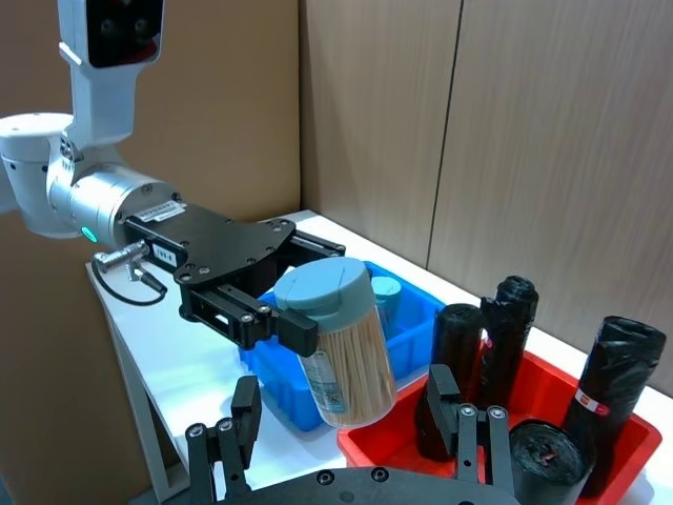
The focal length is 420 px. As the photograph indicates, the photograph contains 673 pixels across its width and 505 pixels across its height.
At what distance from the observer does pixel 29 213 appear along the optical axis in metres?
0.305

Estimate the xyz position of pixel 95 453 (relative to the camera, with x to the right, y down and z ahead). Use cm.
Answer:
(-51.5, 43.2, 88.1)

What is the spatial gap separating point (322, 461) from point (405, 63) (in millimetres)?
595

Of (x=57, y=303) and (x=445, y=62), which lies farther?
(x=57, y=303)

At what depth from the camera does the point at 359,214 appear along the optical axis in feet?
2.870

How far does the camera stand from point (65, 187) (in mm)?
276

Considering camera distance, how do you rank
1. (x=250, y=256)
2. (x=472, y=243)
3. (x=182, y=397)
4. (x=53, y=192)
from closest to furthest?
(x=250, y=256), (x=53, y=192), (x=182, y=397), (x=472, y=243)

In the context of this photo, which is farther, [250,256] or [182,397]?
[182,397]

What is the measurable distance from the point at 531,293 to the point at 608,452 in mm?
153

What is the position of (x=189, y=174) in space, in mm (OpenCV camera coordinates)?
(-289, -158, 825)

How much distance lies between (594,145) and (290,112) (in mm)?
614

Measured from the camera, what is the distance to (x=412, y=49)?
0.657m

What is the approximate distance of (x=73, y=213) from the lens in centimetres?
27.6

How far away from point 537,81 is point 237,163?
587 mm

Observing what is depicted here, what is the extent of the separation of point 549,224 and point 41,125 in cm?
57.0

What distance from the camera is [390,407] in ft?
0.746

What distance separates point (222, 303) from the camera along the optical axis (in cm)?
20.3

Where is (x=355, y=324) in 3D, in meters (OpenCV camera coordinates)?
(0.010, 0.035, 0.202)

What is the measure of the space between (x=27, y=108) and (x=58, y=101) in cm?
4.3

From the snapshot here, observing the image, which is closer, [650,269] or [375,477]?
[375,477]

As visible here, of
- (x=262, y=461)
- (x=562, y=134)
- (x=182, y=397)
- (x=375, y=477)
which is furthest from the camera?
(x=562, y=134)

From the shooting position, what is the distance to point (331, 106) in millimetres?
847

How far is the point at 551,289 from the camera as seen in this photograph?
1.911ft
